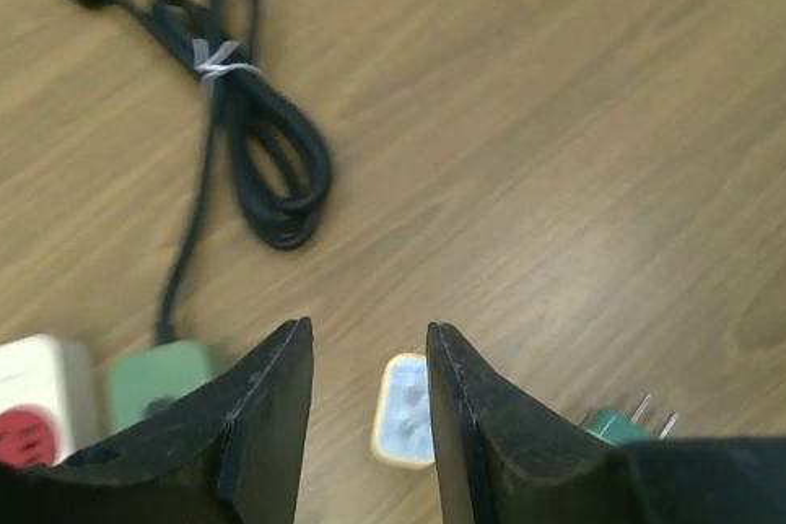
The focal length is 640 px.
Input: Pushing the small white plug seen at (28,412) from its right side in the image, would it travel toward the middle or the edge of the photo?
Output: The edge.
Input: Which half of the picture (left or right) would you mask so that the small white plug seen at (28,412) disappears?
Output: Left.
